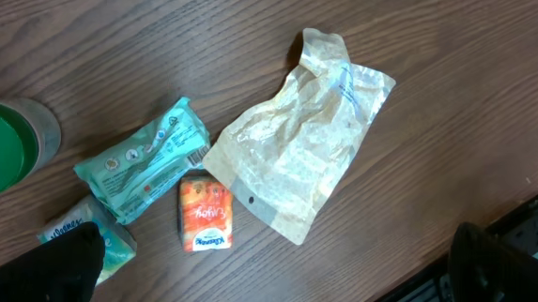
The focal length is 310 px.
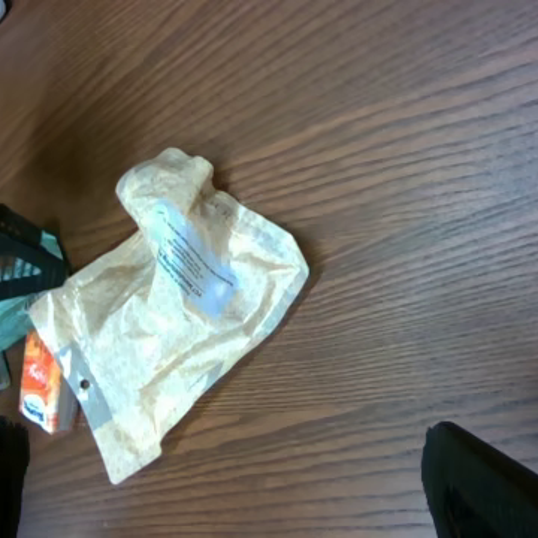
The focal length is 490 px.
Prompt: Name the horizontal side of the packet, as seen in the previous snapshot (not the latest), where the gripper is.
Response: right

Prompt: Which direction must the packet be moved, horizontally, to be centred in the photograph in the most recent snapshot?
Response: right

